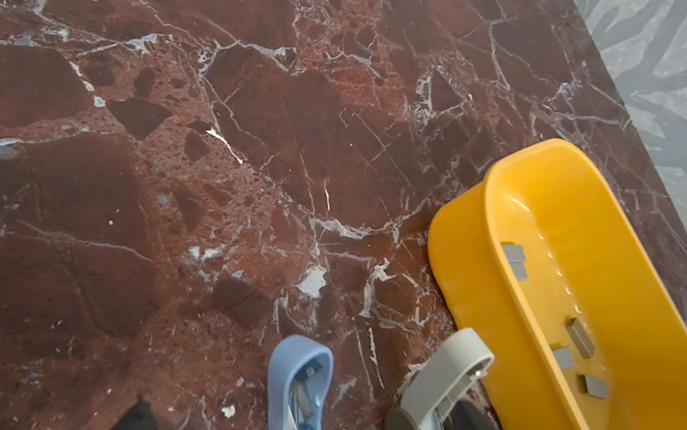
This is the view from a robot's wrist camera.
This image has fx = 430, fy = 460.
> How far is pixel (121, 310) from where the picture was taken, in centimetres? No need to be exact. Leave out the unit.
19
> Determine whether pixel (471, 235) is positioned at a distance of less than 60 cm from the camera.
Yes.
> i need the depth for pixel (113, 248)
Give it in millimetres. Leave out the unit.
195
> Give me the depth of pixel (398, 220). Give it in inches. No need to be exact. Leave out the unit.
12
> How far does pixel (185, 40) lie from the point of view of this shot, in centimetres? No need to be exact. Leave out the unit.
25
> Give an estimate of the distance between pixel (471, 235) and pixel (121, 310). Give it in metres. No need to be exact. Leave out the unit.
0.20
